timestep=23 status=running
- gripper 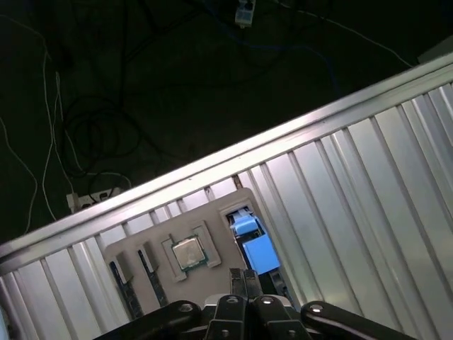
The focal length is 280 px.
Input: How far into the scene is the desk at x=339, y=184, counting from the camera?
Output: Roughly 14.5 inches from the viewpoint.
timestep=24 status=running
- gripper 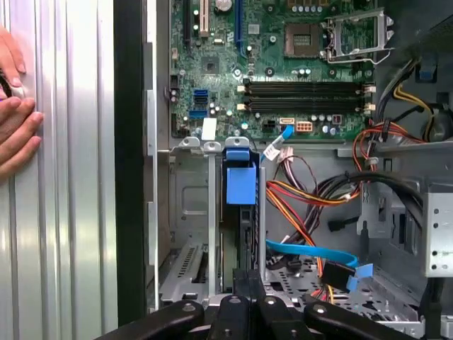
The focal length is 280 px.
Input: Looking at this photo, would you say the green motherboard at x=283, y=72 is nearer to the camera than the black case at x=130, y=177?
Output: Nope.
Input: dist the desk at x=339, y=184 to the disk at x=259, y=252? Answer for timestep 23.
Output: Somewhere around 8.2 inches.
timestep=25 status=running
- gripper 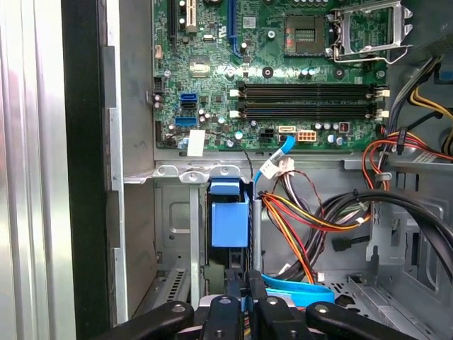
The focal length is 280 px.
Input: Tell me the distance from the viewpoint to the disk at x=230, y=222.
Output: Roughly 6.4 inches from the viewpoint.
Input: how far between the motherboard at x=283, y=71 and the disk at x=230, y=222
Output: Looks like 7.7 inches.
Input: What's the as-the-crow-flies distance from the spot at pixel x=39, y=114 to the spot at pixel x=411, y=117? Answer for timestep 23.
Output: Close to 54.0 inches.
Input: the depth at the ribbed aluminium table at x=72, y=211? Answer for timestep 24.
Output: Roughly 14.2 inches from the viewpoint.
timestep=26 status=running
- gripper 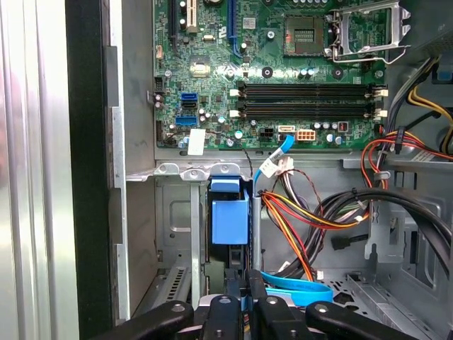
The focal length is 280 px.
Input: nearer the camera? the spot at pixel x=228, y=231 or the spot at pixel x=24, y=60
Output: The spot at pixel x=228, y=231 is in front.
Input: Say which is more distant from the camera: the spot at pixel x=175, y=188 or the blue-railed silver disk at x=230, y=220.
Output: The spot at pixel x=175, y=188, by depth.
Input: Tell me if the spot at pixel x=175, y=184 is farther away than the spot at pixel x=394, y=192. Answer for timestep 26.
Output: Yep.
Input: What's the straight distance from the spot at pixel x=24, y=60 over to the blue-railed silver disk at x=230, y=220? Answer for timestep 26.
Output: They're about 12.4 inches apart.
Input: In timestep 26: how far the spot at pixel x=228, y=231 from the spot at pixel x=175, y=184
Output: Around 6.5 inches.
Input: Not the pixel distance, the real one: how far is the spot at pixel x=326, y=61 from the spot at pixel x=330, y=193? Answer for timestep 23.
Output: approx 40.4 inches
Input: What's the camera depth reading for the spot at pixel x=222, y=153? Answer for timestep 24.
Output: Around 8.0 inches.
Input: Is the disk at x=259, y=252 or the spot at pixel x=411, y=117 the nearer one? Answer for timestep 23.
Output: The disk at x=259, y=252 is the nearer one.
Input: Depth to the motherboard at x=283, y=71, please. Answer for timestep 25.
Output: It's roughly 11.4 inches from the lens.
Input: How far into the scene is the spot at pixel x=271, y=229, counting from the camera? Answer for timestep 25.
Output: Roughly 12.5 inches.
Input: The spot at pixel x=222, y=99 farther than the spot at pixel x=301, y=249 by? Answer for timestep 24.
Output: 3.5 inches, approximately.
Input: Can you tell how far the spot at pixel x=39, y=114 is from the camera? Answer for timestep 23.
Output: 47.8 inches, roughly.
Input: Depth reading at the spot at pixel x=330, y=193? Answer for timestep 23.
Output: Looks like 14.5 inches.
